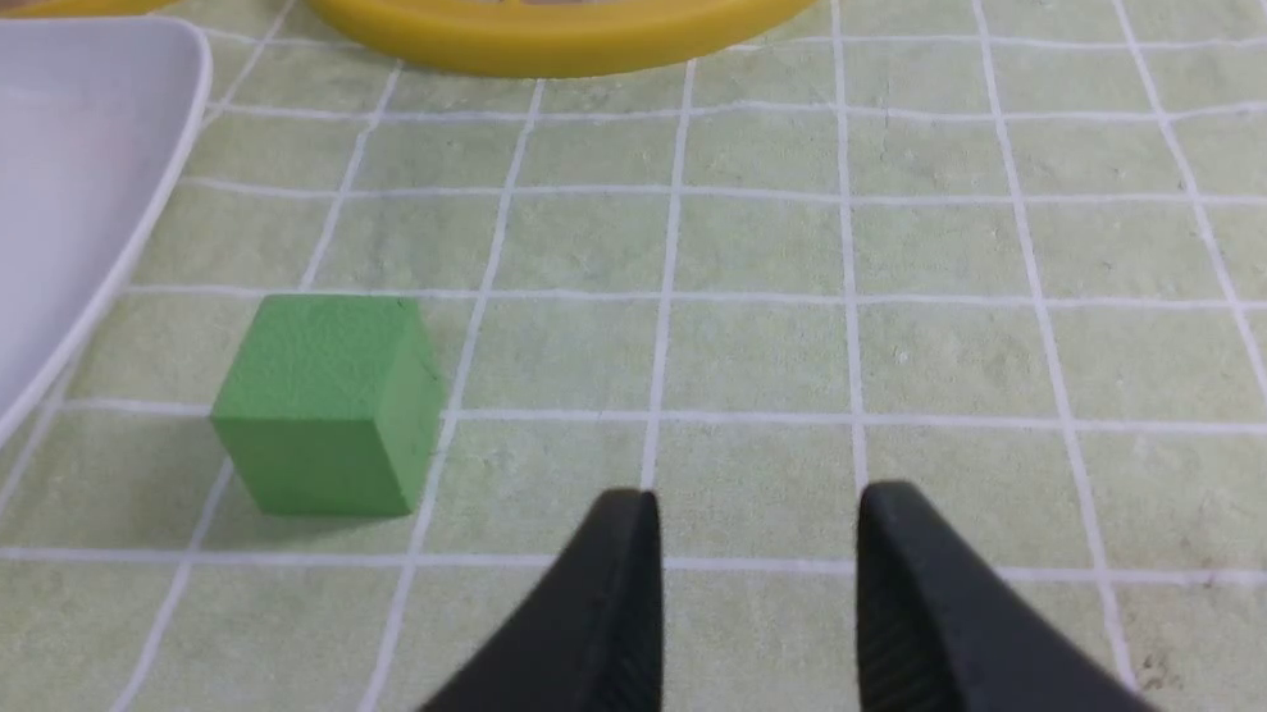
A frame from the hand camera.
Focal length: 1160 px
(1) right or left: where does the plate at (32, 114) have to go to get to the green cube at (328, 406)?
Solution: Right.
(2) camera-relative depth of the plate at (32, 114) versus the green cube at (328, 406): farther or closer?
Solution: Farther.
(3) Based on the image, is the green cube at (328, 406) less than 40 millimetres across? Answer yes or no.
Solution: No.
(4) With respect to the picture, does the green cube at (328, 406) head down or up to reach the plate at (32, 114)?
Solution: Up.
